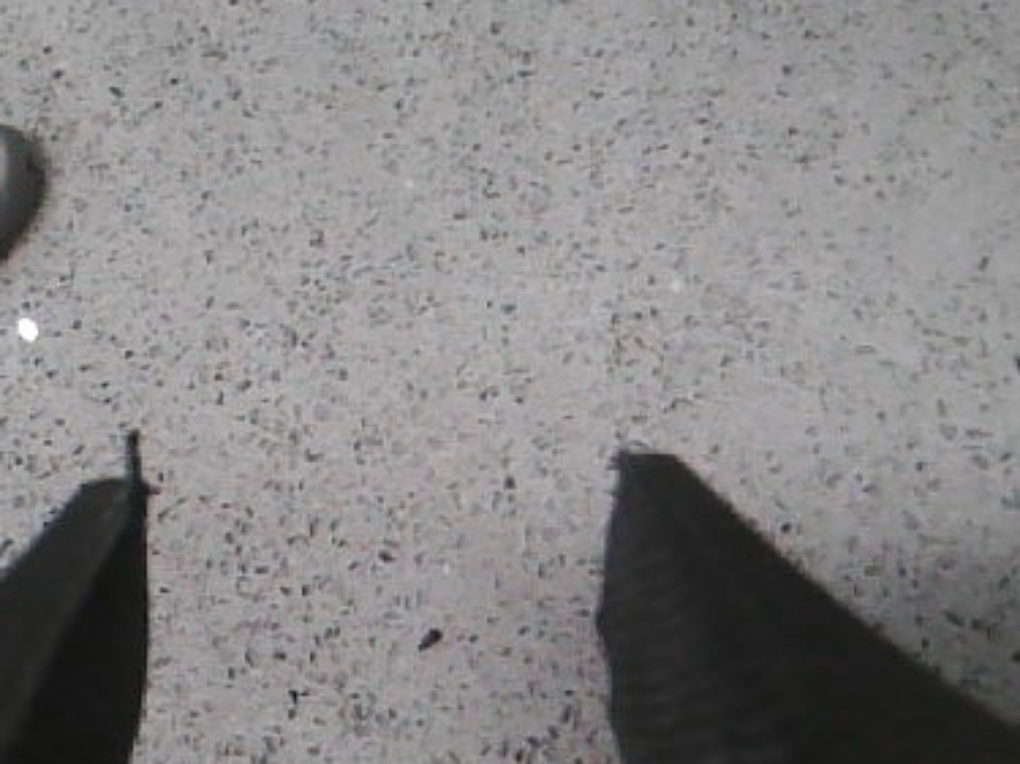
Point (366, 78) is 0.0 in above the countertop.
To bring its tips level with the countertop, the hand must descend 5.2 in.
